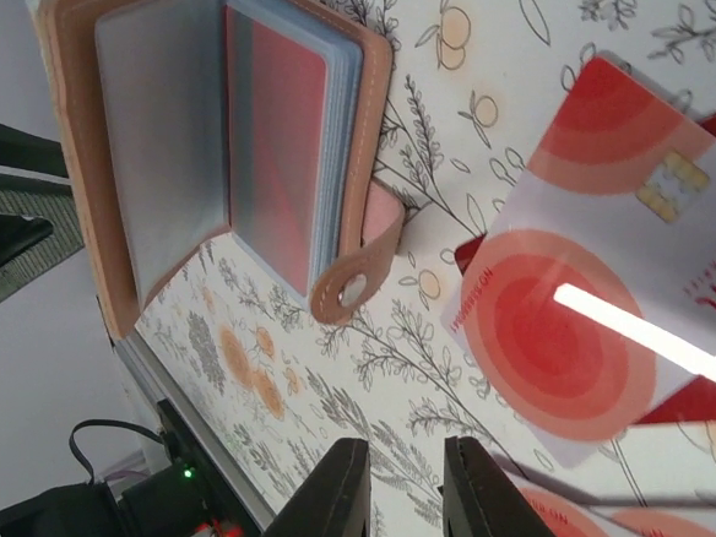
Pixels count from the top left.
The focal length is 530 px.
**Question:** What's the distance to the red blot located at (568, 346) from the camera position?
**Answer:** About 12.0 cm

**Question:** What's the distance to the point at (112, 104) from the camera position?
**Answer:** About 15.0 cm

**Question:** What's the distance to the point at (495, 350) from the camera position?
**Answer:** About 14.0 cm

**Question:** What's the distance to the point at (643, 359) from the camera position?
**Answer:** About 10.5 cm

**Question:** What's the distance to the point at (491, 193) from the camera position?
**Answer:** About 12.7 cm

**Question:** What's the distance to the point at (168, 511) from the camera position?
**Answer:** About 43.8 cm

